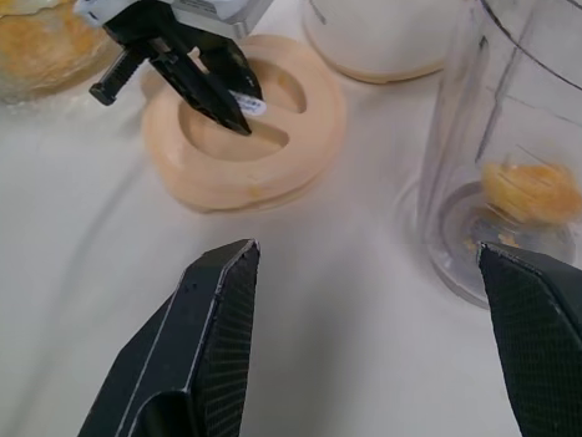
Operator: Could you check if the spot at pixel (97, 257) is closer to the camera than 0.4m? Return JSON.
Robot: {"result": true}
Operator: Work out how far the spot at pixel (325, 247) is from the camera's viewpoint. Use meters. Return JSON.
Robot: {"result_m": 0.29}
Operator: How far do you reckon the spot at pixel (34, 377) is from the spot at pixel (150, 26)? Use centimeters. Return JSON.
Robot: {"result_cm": 18}
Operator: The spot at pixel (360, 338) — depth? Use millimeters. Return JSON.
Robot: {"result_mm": 259}
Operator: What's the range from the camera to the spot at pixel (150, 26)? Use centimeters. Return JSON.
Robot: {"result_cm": 24}
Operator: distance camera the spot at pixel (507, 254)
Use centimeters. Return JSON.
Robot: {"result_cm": 9}
